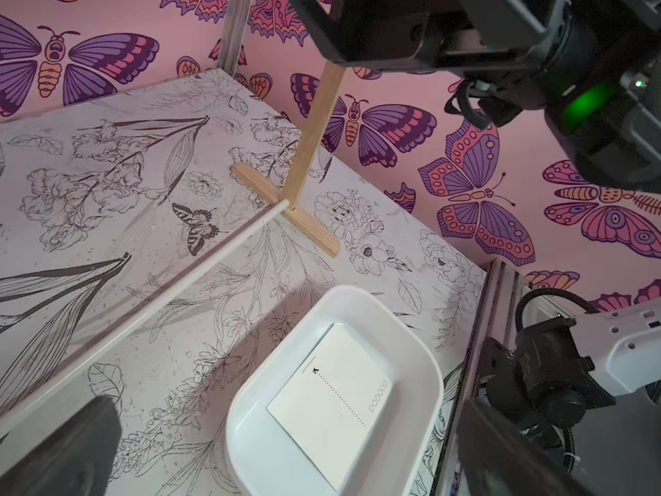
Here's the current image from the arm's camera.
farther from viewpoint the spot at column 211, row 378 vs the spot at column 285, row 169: The spot at column 285, row 169
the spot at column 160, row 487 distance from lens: 30.5 cm
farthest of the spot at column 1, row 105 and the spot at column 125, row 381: The spot at column 1, row 105
